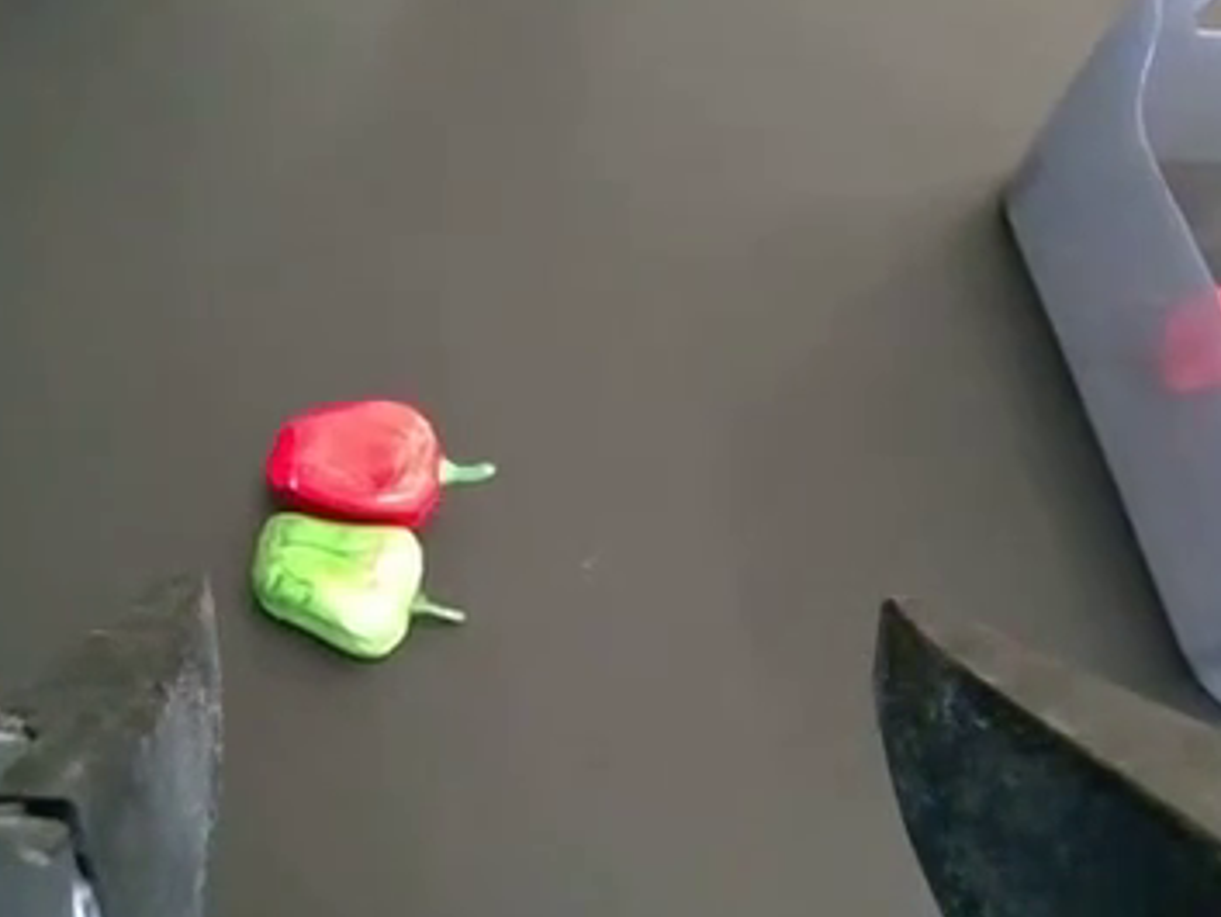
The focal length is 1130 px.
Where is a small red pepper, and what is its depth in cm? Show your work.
Location: (357, 468)
Edges: (380, 403), (380, 520)
Size in pixels = 520 - 403 = 117 px
Actual size ≈ 2.7 cm
Distance from the camera = focal length * actual size / size in pixels = 1130 * 2.7 / 117 = 26.1 cm
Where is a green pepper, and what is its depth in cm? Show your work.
Location: (337, 572)
Edges: (349, 653), (366, 526)
Size in pixels = sqrt((366 - 349)^2 + (653 - 526)^2) = 128 px
Actual size ≈ 2.8 cm
Distance from the camera = focal length * actual size / size in pixels = 1130 * 2.8 / 128 = 24.7 cm
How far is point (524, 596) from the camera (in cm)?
26.6
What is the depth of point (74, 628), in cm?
24.5
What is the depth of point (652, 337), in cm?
30.3
